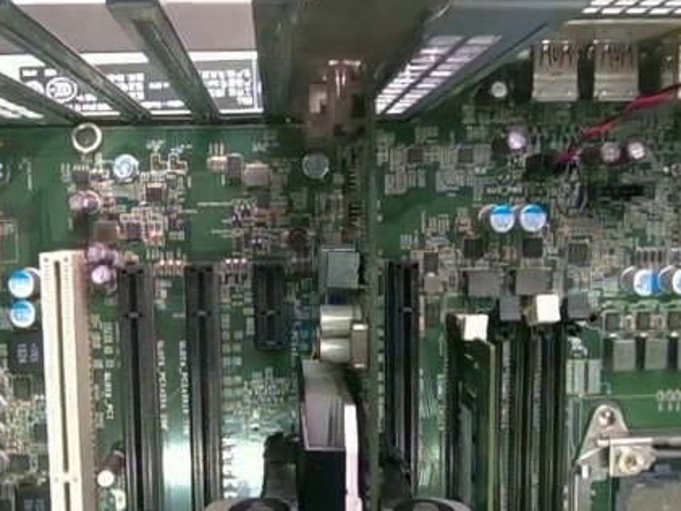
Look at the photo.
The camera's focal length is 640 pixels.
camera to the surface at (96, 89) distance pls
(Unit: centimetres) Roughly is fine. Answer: 15
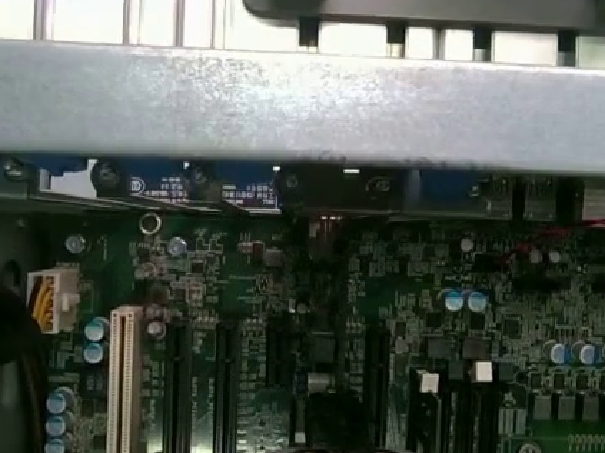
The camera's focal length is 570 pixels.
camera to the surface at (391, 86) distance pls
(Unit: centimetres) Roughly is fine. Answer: 9
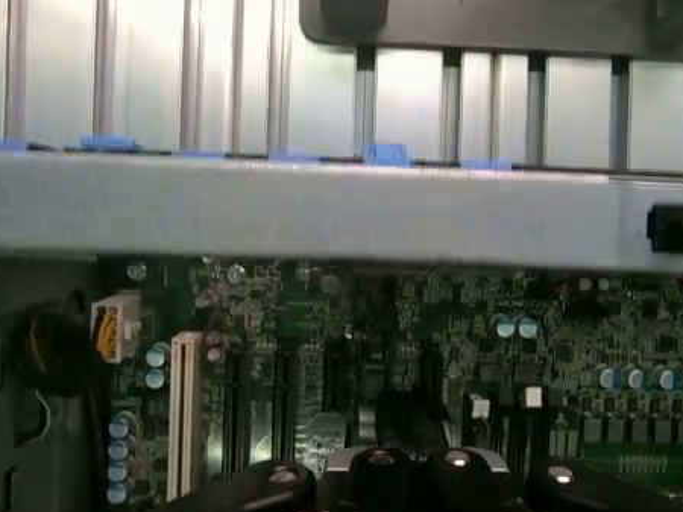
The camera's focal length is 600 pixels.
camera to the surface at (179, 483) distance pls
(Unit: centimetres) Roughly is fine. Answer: 25
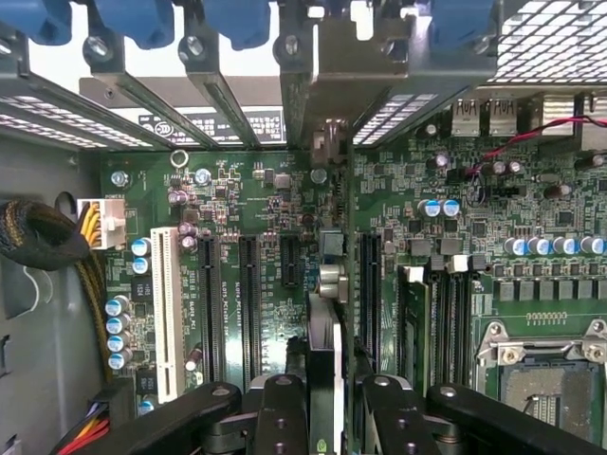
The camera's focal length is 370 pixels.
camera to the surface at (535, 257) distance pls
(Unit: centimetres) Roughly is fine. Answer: 19
